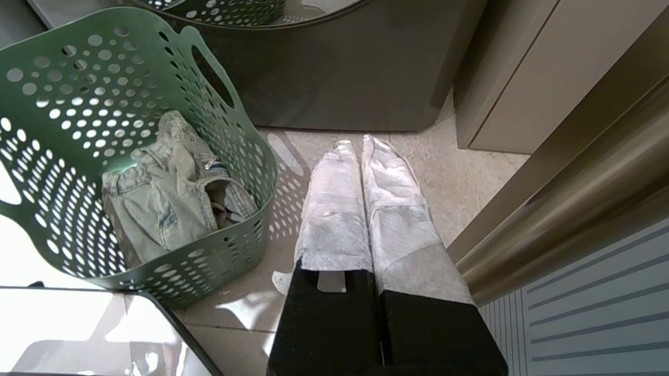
- How far into the scene is the spot at pixel x=267, y=171, counting from the camera, in m?
= 0.593
- The spot at pixel x=246, y=72 vs the spot at pixel x=219, y=253, which is nearer the lens?
= spot at pixel x=219, y=253
- Depth to the laundry basket seen at x=87, y=60, please. I need it in m.
= 0.644
- Camera-to-spot at pixel x=587, y=73 range, in m?
= 0.646
- depth from camera for the spot at pixel x=345, y=35
I need it in m.
= 0.618
- quick q: the spot at pixel x=100, y=360 farther from cam than the spot at pixel x=306, y=44? Answer yes or no.
= no
